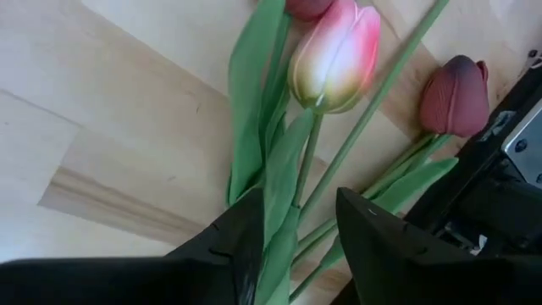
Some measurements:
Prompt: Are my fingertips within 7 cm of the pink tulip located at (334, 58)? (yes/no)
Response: Yes

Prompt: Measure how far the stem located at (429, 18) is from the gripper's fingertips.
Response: Around 132 mm, I'd say.

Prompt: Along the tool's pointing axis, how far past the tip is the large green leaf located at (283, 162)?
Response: 24 mm from the fingertips.

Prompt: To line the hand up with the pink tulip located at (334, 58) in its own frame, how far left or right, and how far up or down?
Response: It's 13 mm to the right and 53 mm up in the gripper's frame.

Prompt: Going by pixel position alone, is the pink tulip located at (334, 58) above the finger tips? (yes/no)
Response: Yes.

